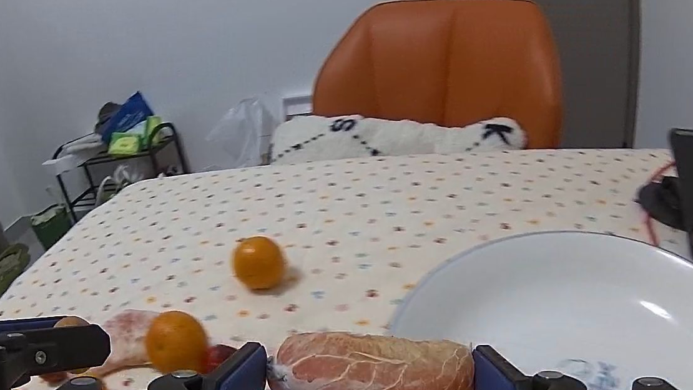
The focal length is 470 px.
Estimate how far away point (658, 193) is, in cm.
37.6
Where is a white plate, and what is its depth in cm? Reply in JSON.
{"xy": [607, 311], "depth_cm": 25.3}
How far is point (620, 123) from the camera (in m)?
1.61
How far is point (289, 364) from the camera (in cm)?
12.5
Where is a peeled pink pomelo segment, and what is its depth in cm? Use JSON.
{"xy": [379, 381], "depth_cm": 12.1}
